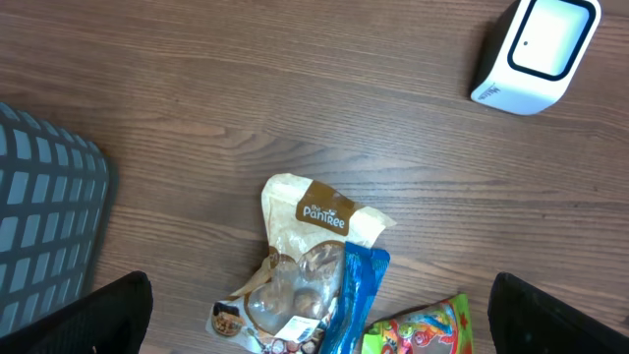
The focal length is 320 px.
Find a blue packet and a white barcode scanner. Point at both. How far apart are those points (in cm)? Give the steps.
Blue packet: pixel (366, 261), depth ≈ 37.8 cm
White barcode scanner: pixel (541, 35), depth ≈ 35.3 cm
Difference across the image ≈ 32.1 cm
Depth difference = 37.8 − 35.3 = 2.5 cm
Total distance = √(difference across the image² + depth difference²) = √(32.1² + 2.5²) = 32.2 cm
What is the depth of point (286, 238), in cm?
34.8
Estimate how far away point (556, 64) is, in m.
0.36
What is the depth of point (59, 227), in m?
0.29
